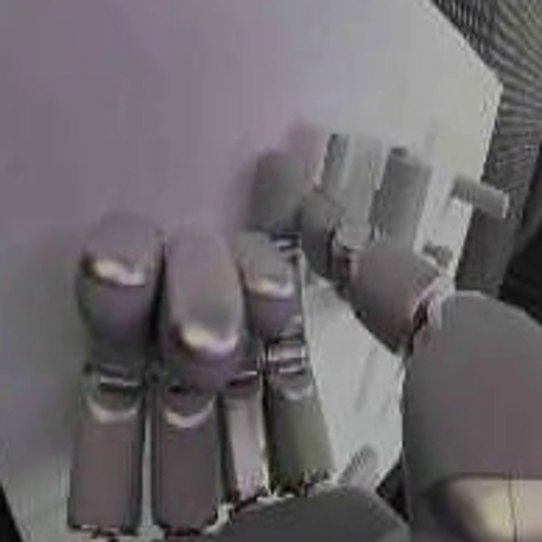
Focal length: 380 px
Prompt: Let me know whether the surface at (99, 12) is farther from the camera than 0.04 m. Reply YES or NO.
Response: YES

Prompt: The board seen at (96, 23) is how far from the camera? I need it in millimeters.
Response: 80 mm

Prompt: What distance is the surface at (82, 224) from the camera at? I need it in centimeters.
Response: 9.4 cm

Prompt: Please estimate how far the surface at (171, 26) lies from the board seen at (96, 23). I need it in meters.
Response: 0.021 m

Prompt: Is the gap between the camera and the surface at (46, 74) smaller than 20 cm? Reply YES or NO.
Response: YES

